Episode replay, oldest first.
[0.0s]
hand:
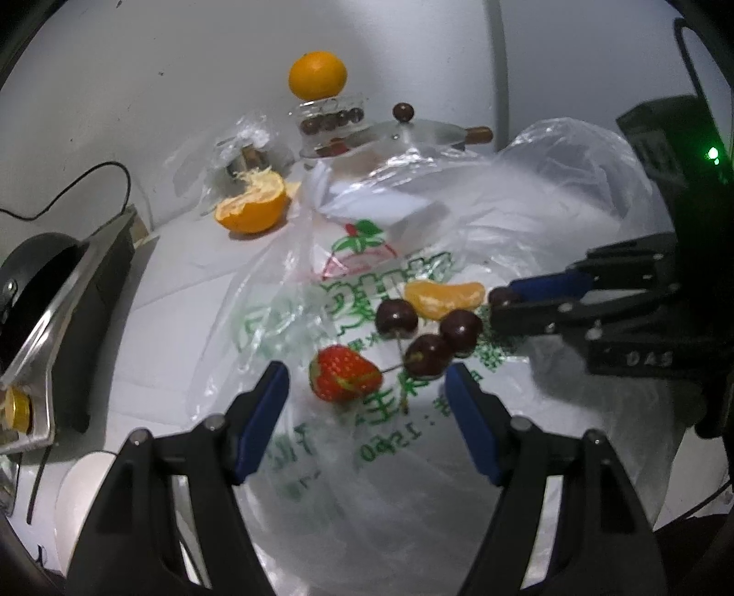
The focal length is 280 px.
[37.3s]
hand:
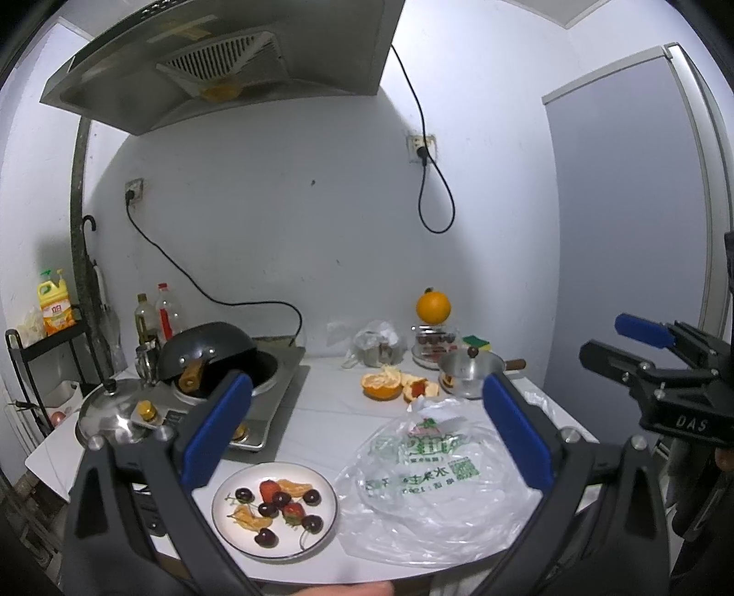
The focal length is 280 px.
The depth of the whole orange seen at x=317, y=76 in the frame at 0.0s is 32 cm.
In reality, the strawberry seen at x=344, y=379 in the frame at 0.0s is 4 cm wide.
